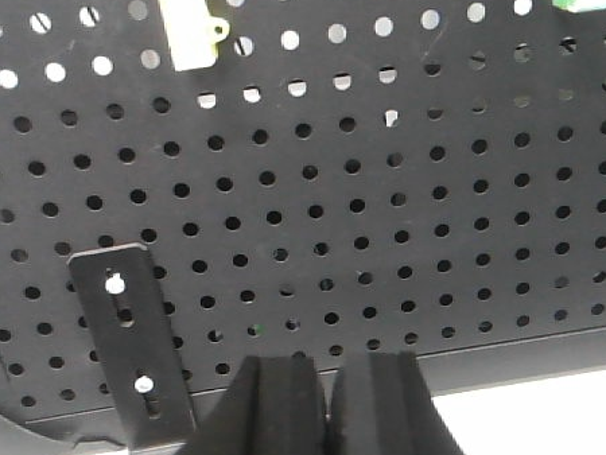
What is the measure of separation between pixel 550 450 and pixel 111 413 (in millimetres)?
182

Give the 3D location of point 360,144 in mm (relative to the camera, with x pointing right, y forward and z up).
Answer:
(21, 238, 30)

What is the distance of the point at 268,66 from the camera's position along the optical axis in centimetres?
22.6

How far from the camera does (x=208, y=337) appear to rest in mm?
268

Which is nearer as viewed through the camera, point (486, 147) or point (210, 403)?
point (486, 147)

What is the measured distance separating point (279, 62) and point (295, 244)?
0.068 m

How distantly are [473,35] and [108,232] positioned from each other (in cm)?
14.8

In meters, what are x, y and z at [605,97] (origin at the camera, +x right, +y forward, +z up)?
(0.108, 0.236, 0.047)

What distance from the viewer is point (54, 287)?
0.839 feet

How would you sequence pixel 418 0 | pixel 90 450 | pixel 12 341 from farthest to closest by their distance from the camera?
pixel 90 450
pixel 12 341
pixel 418 0

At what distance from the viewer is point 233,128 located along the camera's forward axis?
0.769 ft

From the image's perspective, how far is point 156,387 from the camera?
27.2 centimetres

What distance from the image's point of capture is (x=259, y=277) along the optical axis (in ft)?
0.849

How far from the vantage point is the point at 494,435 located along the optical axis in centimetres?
27.5

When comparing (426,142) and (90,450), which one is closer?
(426,142)

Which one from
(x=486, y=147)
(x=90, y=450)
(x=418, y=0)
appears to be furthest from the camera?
(x=90, y=450)

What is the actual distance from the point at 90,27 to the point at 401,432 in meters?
0.181

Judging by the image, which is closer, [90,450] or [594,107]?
[594,107]

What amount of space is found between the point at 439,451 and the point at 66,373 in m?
0.221

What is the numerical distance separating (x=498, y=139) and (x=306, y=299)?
0.096 m

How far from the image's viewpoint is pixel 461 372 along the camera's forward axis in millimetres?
283

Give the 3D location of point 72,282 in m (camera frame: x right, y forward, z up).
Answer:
(-0.086, 0.253, -0.020)

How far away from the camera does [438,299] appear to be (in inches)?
10.50
